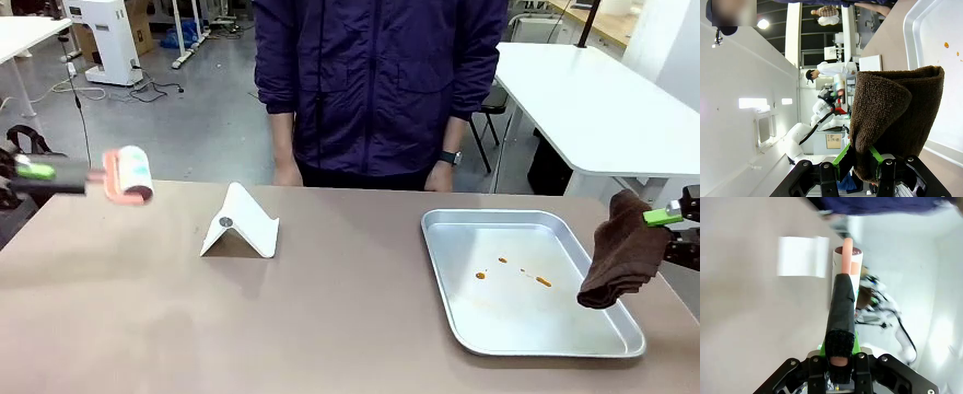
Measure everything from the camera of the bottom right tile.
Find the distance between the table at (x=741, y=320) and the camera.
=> 25.5 cm.
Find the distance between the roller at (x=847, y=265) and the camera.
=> 15.4 cm.
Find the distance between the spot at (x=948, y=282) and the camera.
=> 272.6 cm.
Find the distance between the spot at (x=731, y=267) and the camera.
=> 21.6 cm.
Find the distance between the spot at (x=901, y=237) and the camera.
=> 360.6 cm.
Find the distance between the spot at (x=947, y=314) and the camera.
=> 269.0 cm.
